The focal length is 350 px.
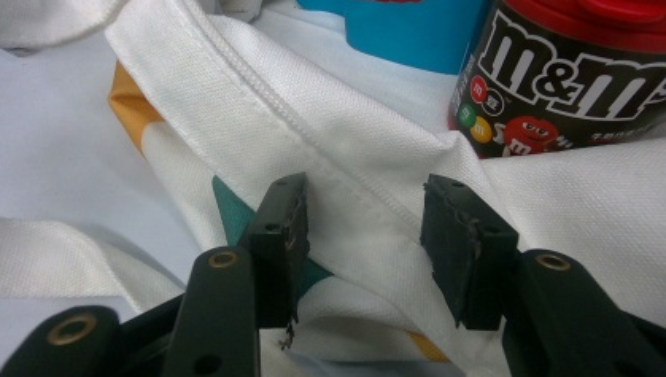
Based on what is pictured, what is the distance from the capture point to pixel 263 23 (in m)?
0.197

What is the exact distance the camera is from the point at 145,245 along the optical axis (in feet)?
0.397

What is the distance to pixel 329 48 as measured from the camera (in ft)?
0.602

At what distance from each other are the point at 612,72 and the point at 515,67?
0.075 feet

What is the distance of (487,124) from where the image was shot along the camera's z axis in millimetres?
120

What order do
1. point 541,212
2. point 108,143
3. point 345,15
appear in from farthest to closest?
point 345,15, point 108,143, point 541,212

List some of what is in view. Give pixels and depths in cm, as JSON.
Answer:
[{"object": "white cloth bag", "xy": [369, 132], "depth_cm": 9.9}]

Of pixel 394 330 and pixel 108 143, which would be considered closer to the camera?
pixel 394 330

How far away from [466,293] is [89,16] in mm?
134

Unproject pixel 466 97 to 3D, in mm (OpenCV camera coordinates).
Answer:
(49, -33, 126)

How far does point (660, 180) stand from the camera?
8.7 centimetres

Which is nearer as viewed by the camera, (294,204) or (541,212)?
(294,204)

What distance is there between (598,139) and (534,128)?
18 millimetres

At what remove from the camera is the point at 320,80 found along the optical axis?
0.332ft

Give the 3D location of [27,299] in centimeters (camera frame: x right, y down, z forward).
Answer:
(-9.9, 3.6, 11.0)

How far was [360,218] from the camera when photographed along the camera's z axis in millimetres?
104

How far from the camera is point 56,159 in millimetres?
146

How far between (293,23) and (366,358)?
17.7 centimetres
